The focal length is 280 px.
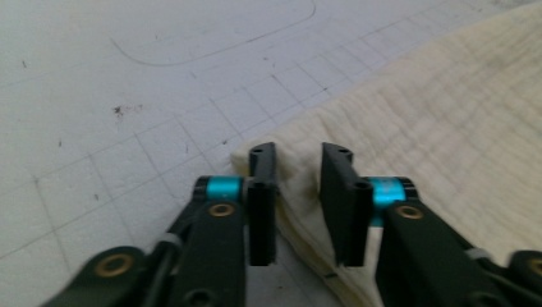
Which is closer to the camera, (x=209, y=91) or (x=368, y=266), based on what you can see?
(x=368, y=266)

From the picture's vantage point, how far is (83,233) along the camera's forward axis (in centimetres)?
9.6

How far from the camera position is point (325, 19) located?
19.8 cm

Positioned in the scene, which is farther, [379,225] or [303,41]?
[303,41]

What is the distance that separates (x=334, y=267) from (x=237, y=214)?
1.70 inches

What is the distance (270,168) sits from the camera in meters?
0.08

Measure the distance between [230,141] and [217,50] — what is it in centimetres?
6.6

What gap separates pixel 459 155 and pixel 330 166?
83 mm

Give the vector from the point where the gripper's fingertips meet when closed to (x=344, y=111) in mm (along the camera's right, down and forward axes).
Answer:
(25, -26, 21)

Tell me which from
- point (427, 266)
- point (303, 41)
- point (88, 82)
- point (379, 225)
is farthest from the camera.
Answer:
point (303, 41)

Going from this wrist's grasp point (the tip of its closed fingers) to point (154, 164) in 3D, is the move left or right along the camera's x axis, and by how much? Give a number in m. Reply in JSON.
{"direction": "left", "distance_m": 0.059}

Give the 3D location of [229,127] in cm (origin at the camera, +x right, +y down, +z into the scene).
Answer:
(-1.9, -1.2, 13.2)

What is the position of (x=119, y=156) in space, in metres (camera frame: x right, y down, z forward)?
(-0.063, 0.002, 0.115)

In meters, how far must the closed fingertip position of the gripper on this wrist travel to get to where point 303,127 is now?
0.02

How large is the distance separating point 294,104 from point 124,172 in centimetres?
8.7

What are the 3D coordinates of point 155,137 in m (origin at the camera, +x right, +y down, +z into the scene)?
(-0.051, -0.007, 0.123)

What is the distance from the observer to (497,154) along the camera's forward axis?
145mm

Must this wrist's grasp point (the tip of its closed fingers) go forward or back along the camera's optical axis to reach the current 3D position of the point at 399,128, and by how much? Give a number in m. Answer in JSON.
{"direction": "forward", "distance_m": 0.022}

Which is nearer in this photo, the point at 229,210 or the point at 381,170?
the point at 229,210

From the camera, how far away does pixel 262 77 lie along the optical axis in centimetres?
15.5

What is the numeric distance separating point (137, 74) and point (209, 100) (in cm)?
4.0

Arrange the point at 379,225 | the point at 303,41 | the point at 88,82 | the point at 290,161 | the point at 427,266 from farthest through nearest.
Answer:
the point at 303,41 → the point at 88,82 → the point at 290,161 → the point at 379,225 → the point at 427,266

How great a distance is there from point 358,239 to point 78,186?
0.10 metres

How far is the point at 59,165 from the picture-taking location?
10.9 cm

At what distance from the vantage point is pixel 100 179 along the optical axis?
10.8 cm

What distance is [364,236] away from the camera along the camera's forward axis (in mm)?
75

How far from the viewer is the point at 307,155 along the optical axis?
108 mm
